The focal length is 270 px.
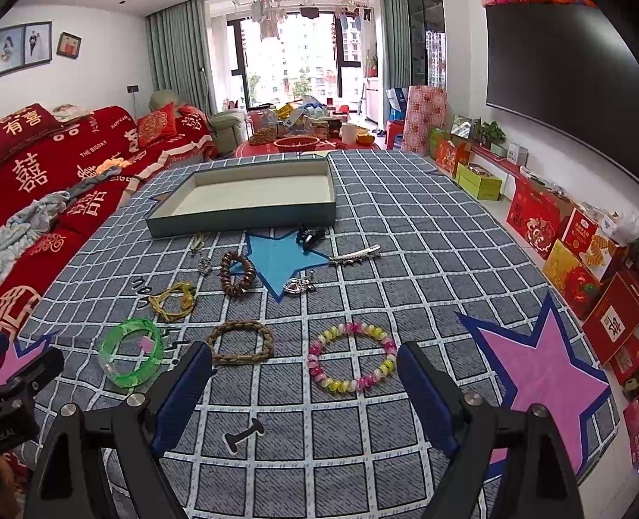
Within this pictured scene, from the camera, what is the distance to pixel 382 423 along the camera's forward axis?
0.16 m

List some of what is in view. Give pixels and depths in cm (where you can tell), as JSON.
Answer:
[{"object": "pink-yellow bead bracelet", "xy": [352, 356]}, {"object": "desk", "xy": [396, 222], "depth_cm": 36.6}, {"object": "braided brown bracelet", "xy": [240, 341]}]

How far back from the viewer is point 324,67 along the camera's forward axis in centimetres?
387.1

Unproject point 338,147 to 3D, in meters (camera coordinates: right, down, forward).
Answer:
(0.087, -0.491, 1.091)

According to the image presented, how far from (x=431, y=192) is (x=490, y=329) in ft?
1.02

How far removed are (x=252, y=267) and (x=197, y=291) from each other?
0.222 feet

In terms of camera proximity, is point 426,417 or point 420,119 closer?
point 426,417

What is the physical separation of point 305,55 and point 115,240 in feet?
15.92

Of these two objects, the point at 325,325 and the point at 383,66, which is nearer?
the point at 325,325

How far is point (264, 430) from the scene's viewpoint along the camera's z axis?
153mm

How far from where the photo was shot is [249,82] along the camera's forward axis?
3.89 metres

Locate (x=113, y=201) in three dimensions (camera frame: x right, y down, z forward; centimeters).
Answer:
(-94.9, -28.7, 94.2)

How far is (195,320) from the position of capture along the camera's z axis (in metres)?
0.23

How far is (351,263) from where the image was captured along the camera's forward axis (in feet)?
0.97

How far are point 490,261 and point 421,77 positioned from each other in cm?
332.5

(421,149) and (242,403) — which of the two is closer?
(242,403)

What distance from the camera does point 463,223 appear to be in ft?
1.20

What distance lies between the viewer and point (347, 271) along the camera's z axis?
0.29m
